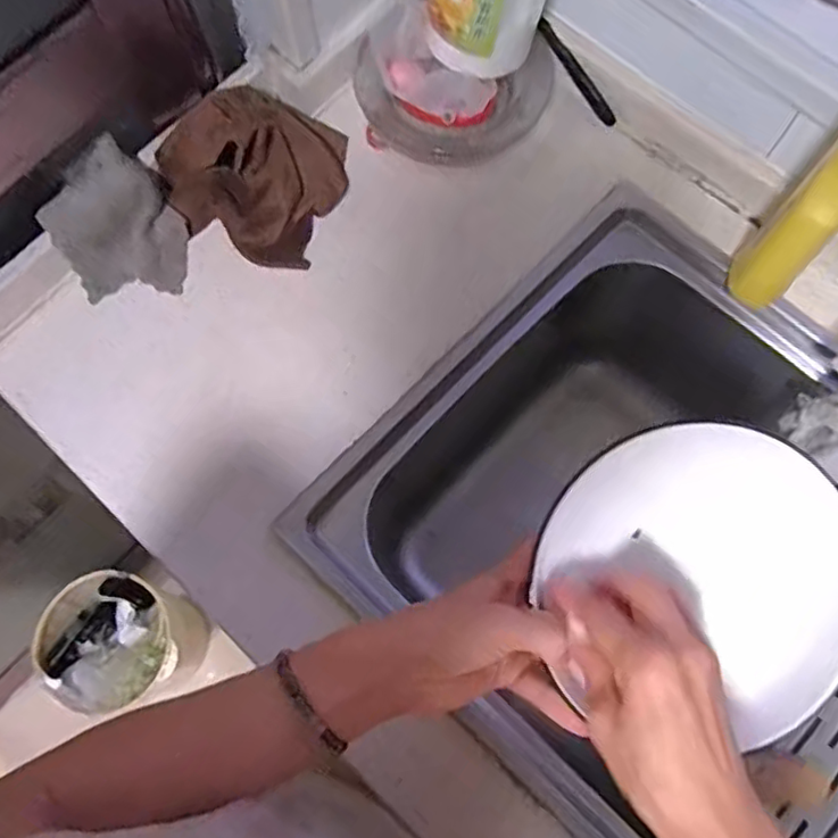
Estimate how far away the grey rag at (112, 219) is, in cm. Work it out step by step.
Edges: (85, 149), (179, 295)
True size: about 15.1 cm
Apparent size = sqrt((179 - 85)^2 + (295 - 149)^2) = 174 px
Focal length: about 680 px
Distance from the camera = focal length * true size / apparent size = 680 * 15.1 / 174 = 59.0 cm
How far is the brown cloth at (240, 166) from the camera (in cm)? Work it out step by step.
Edges: (167, 133), (328, 214)
True size: about 16.2 cm
Apparent size = sqrt((328 - 167)^2 + (214 - 133)^2) = 180 px
Distance from the camera = focal length * true size / apparent size = 680 * 16.2 / 180 = 61.2 cm
